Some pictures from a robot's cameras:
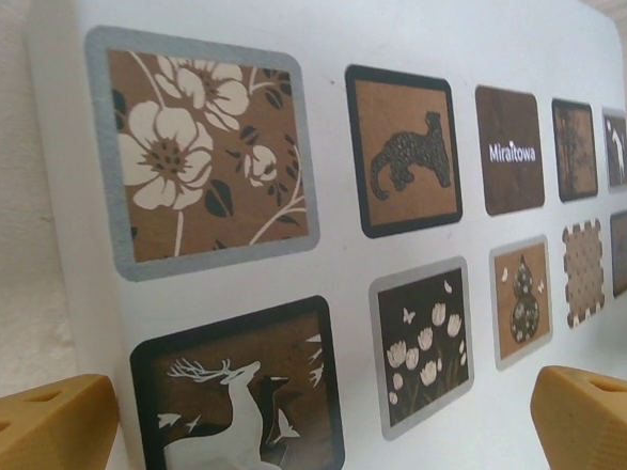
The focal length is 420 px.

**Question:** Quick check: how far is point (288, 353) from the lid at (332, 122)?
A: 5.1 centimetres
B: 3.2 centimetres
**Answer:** A

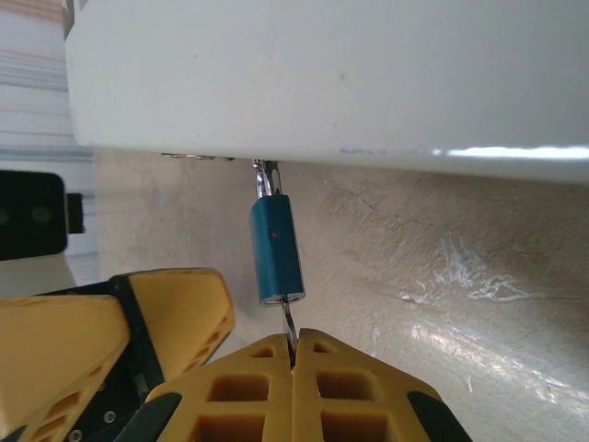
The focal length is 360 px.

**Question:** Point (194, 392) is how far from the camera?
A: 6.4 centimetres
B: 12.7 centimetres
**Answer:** A

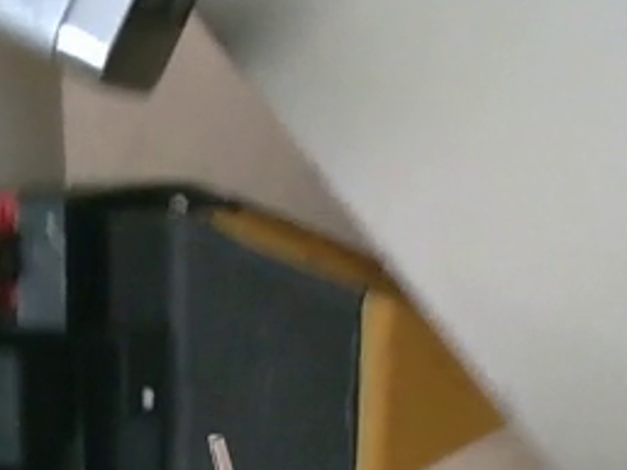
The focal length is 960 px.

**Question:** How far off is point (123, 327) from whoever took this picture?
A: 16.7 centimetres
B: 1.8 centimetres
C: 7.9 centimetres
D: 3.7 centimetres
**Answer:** A

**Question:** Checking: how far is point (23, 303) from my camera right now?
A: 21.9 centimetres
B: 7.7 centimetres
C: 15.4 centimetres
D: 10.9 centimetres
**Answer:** C

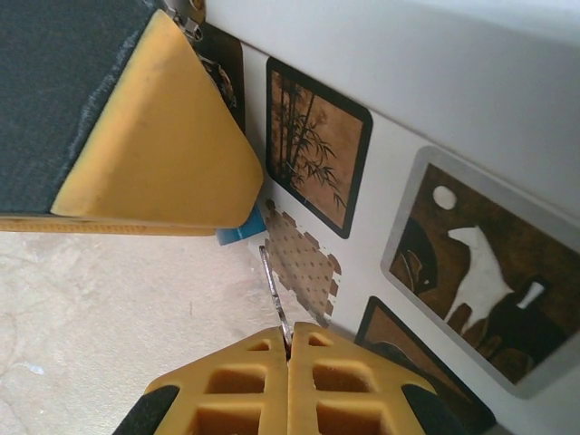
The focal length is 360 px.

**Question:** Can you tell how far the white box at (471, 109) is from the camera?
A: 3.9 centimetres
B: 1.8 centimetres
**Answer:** A

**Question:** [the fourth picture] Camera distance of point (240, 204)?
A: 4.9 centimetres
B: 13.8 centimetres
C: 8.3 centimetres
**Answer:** C

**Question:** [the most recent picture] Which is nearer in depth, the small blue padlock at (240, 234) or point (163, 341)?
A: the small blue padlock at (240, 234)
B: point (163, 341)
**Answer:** A

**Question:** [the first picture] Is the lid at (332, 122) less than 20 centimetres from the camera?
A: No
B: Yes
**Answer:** B

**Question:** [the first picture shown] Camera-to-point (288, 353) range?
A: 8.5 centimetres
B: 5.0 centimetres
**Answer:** A

